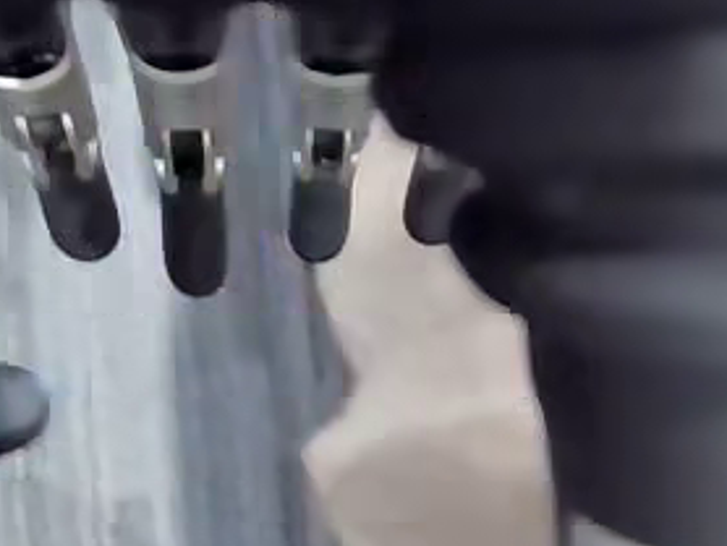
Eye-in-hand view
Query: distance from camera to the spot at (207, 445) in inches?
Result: It's about 23.9 inches away.
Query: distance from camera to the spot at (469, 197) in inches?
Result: Estimated at 3.0 inches.
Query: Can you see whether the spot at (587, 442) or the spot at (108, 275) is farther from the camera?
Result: I'd go with the spot at (108, 275).
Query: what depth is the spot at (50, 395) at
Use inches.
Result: I'd estimate 21.9 inches.
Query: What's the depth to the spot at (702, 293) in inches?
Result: I'd say 2.3 inches.
